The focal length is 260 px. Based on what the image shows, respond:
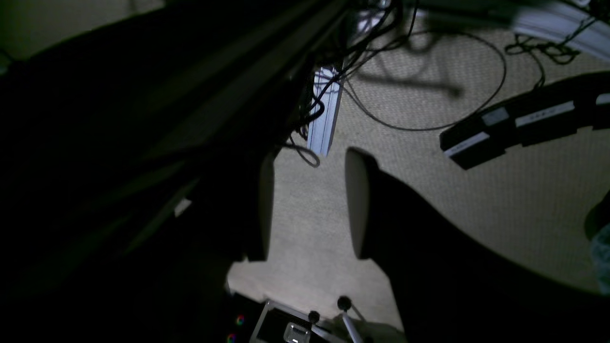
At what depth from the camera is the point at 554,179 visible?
0.632 meters
